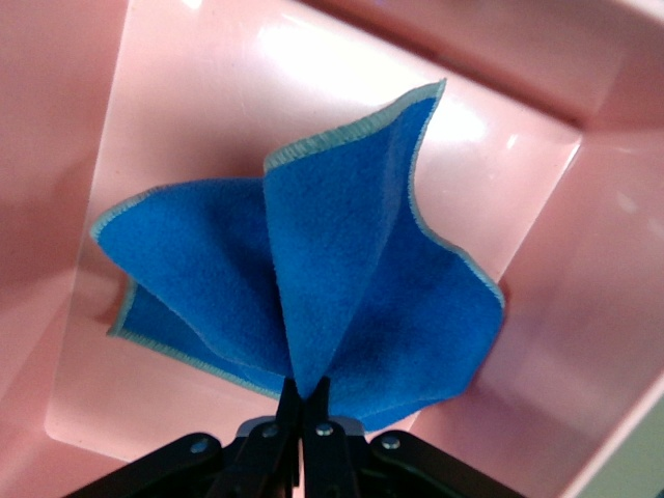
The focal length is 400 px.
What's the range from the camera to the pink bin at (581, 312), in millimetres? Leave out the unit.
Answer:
161
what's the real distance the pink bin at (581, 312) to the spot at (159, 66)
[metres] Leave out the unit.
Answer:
0.214
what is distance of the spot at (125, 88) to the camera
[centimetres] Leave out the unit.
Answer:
18.8
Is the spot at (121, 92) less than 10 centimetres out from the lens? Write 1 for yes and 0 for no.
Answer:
0
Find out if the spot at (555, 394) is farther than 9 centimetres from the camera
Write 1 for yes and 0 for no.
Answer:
1
